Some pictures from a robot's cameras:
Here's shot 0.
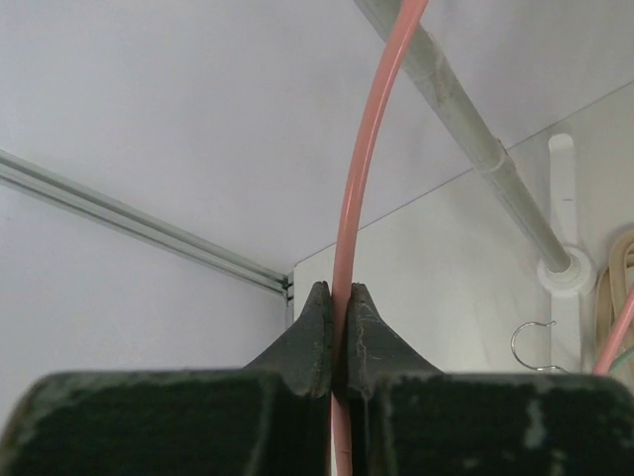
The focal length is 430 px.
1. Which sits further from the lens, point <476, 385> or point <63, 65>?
That would be point <63, 65>.
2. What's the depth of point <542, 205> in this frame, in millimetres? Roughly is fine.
Looks like 520 mm.
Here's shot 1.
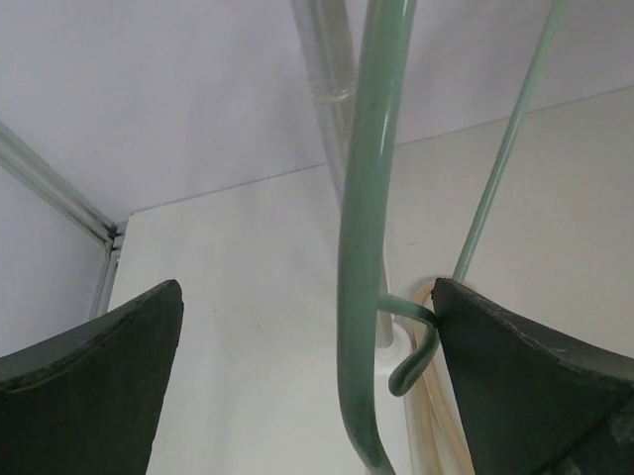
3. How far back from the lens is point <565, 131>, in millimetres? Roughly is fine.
Roughly 576 mm.
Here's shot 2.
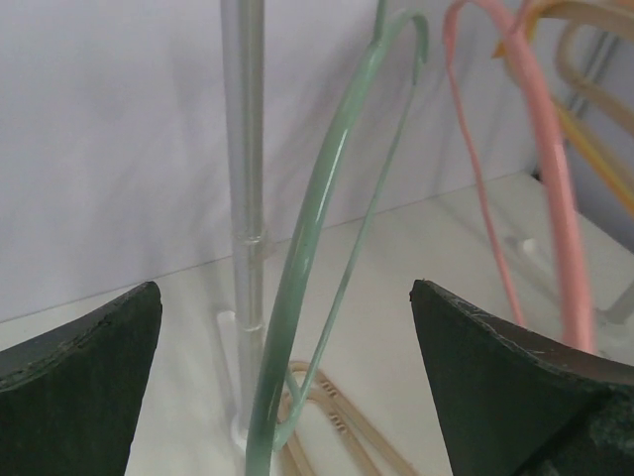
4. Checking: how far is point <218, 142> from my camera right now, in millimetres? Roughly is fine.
Depth: 592 mm.
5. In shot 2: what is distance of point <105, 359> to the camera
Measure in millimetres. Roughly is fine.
99 mm.
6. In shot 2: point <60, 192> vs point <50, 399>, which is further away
Point <60, 192>, it's more distant.
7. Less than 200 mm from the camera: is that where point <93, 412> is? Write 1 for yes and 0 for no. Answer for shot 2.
1
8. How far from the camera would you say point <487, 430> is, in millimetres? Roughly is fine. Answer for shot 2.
95 mm from the camera.
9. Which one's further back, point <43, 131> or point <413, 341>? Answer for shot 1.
Point <43, 131> is the more distant one.
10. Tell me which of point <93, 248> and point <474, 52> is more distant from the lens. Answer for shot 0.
Point <93, 248> lies farther out.
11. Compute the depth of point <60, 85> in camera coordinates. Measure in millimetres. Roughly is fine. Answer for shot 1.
Point <60, 85> sits about 521 mm away.
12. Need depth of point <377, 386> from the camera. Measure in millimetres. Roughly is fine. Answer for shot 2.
It's roughly 584 mm from the lens.
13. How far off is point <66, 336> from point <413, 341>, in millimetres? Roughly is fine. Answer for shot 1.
It comes to 422 mm.
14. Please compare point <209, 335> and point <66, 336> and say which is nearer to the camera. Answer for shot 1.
Point <66, 336> is closer.
